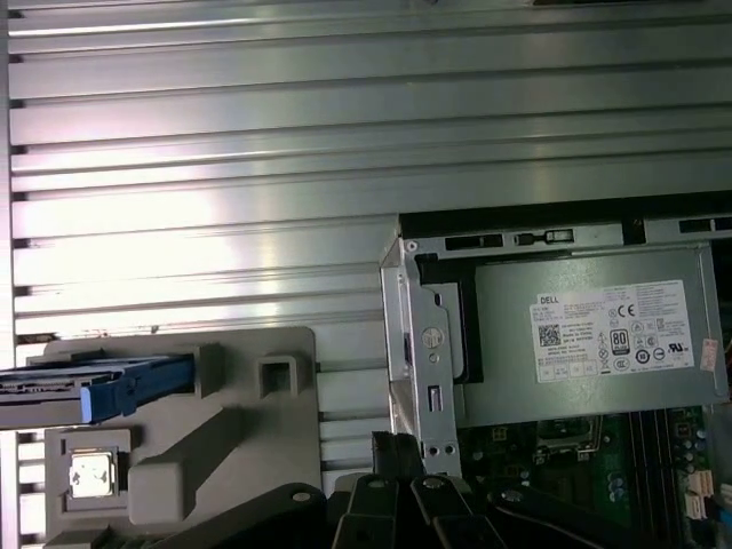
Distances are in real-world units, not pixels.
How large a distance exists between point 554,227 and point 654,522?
288mm

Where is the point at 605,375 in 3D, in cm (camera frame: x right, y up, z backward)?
(11.5, -4.6, -21.5)

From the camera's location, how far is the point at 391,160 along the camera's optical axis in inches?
15.04

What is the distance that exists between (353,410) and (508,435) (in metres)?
0.122

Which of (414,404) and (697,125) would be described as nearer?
(414,404)

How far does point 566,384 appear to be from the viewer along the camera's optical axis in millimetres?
215

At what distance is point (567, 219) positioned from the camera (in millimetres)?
209

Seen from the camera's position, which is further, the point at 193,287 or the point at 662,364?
the point at 193,287

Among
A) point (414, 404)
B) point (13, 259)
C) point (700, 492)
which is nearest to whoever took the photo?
point (414, 404)

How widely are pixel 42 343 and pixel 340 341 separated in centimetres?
24.4

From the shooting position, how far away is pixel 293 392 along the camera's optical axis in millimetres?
325

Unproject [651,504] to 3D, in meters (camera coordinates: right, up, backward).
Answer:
(0.222, -0.174, -0.347)

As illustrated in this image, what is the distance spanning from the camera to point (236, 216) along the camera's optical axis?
37.7cm

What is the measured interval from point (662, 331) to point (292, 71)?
1.100 ft

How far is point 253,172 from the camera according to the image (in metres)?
0.379

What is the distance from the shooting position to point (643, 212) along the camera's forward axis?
21.0 cm

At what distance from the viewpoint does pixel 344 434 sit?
367mm
